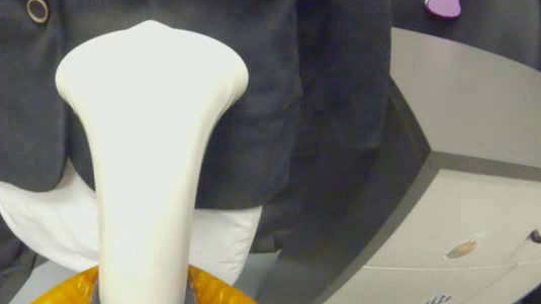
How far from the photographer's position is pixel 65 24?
0.181m

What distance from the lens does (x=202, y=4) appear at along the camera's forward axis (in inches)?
7.28

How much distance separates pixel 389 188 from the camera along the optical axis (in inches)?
10.32

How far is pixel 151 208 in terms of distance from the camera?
11.3 cm

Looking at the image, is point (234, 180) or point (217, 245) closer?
point (234, 180)

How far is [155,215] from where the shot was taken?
0.113 metres

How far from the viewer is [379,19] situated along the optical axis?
0.212 meters

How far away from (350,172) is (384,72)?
4.87 inches

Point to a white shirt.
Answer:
(57,220)

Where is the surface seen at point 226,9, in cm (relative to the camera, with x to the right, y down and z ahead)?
(-2.2, -10.3, 18.9)

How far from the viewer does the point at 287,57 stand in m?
0.214

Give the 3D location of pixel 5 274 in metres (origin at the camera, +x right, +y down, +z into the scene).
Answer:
(-1.127, 0.690, 1.017)

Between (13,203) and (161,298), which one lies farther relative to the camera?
(13,203)

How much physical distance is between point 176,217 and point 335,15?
19.6 centimetres

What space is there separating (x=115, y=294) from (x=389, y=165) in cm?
22.8

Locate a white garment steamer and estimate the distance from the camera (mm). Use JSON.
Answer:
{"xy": [146, 175], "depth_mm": 117}

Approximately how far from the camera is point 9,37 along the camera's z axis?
0.180 meters

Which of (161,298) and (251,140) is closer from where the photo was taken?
(161,298)

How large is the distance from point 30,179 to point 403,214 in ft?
1.140
